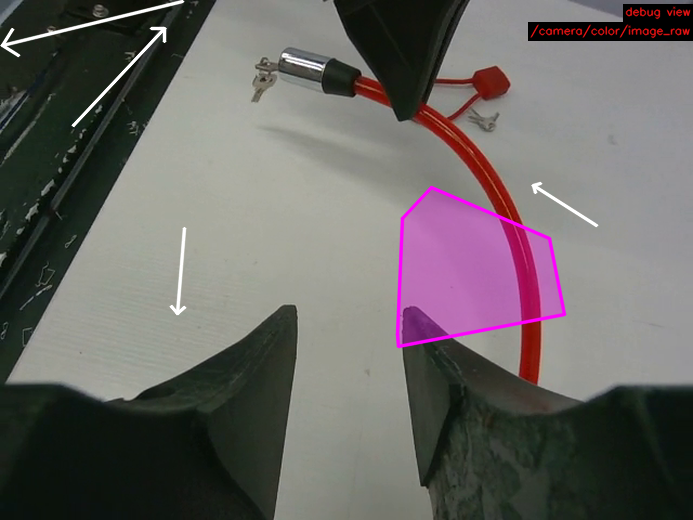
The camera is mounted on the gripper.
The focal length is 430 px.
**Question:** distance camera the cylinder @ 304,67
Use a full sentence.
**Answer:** Relative to the camera, the cylinder @ 304,67 sits at a depth of 30.2 centimeters.

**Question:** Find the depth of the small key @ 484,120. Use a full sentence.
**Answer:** From where the picture was taken, the small key @ 484,120 is about 47.1 centimeters away.

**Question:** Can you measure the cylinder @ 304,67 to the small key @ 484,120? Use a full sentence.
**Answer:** The straight-line distance between the cylinder @ 304,67 and the small key @ 484,120 is 24.9 centimeters.

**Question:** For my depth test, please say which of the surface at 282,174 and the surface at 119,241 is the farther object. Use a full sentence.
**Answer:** Of the surface at 282,174 and the surface at 119,241, the camera is farther from the surface at 282,174.

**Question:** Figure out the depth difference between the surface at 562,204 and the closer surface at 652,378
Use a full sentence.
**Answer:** The surface at 562,204 is more remote from the camera than the surface at 652,378 by 7.2 centimeters.

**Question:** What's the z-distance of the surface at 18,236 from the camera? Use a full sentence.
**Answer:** The distance between the lens and the surface at 18,236 is 31.7 centimeters.

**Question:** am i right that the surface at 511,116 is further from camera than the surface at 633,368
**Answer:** Yep.

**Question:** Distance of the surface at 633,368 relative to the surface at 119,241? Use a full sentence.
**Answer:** The direct distance between the surface at 119,241 and the surface at 633,368 works out to 44.8 centimeters.

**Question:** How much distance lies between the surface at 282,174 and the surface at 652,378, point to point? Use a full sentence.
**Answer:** In the real scene, the surface at 282,174 and the surface at 652,378 are separated by 37.7 centimeters, point to point.

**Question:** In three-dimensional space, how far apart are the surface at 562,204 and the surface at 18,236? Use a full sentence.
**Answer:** The actual distance between the surface at 562,204 and the surface at 18,236 is close to 49.1 centimeters.

